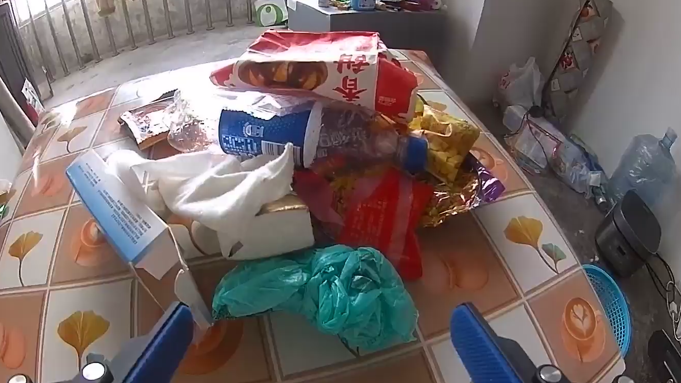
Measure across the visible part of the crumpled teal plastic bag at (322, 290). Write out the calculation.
True size: about 11.7 cm
Edges: (233, 268), (418, 315)
Size in pixels = sqrt((418 - 233)^2 + (315 - 268)^2) = 191 px
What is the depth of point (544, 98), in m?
1.187
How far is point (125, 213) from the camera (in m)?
0.173
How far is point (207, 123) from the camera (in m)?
0.325
